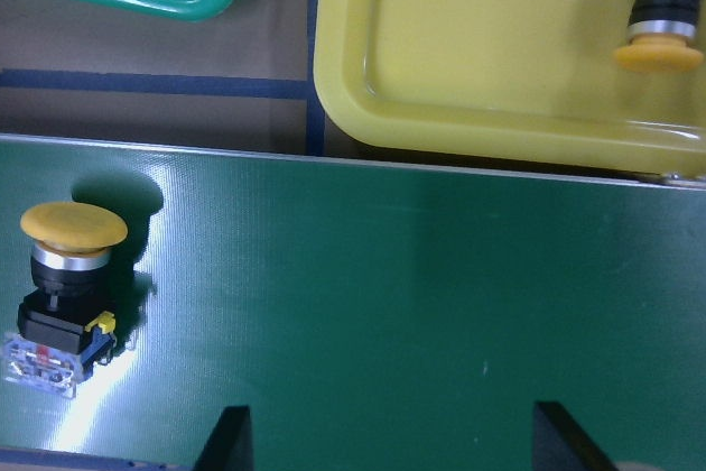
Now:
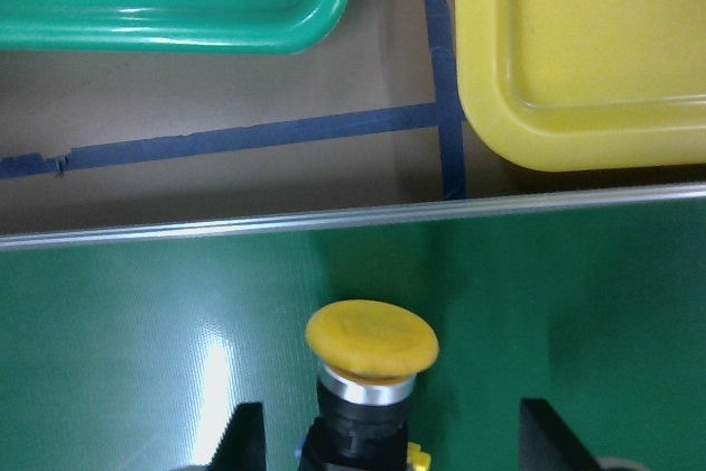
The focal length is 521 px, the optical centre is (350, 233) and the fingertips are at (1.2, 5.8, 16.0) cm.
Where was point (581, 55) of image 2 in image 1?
[419, 62]
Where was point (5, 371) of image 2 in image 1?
out of view
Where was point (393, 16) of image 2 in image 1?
[282, 6]
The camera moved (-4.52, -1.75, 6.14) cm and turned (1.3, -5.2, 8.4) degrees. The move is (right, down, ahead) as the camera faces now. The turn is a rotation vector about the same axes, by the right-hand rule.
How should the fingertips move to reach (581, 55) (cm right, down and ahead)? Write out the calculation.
In image 1: (419, 62)
Lens distortion: small
With the camera's turn undone = (419, 62) rotated by (-1.3, 5.2, -8.4) degrees = (442, 61)
Disparity in x = 442 - 581 = -139 px
Pixels from centre = 442 - 350 = 92 px
Depth = (focal length × move right - pixels from centre × move ahead) / disparity = (521 × (-4.52) - 92 × 6.14) / (-139) = (-2354.92 - 564.88) / (-139) = -2919.8 / (-139) = 21.0 cm
Right of the camera = (x - centre x) × depth / focal length = (581 - 350) × 21.0 / 521 = 9.3 cm
Down from the camera = (y - centre y) × depth / focal length = (55 - 233) × 21.0 / 521 = -7.2 cm
From the fingertips = (right, down, depth) - fingertips = (9.3, -7.2, 21.0) - (1.2, 5.8, 16.0) = (8.1, -13.0, 5.0) cm
Would closing now pinch that exact spot? no
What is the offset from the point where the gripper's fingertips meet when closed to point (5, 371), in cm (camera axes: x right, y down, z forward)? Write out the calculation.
In image 1: out of view, so can't triangulate
Depth by eye ≈ 18.8 cm
Right of the camera = (x - centre x) × depth / focal length = (5 - 350) × 18.8 / 521 = -12.4 cm
Down from the camera = (y - centre y) × depth / focal length = (371 - 233) × 18.8 / 521 = 5.0 cm
From the fingertips = (right, down, depth) - fingertips = (-12.4, 5.0, 18.8) - (1.2, 5.8, 16.0) = (-13.6, -0.8, 2.8) cm
Would closing now pinch that exact spot? no
